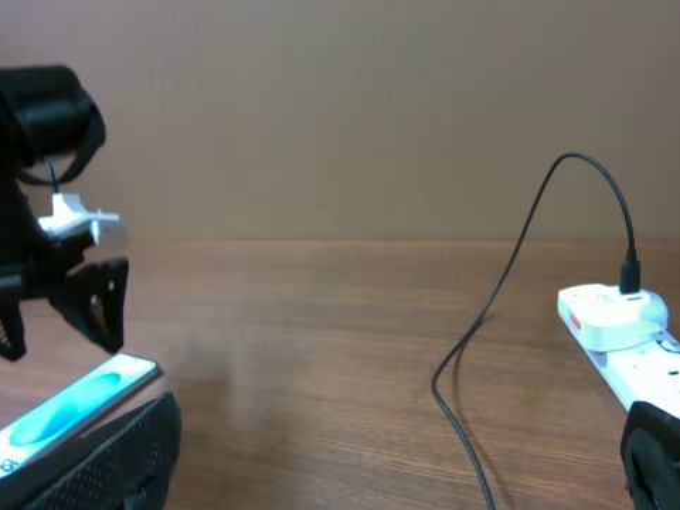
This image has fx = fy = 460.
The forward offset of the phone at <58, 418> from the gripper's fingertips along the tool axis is 23cm.
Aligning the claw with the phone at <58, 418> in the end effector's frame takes 30cm left and 22cm down.
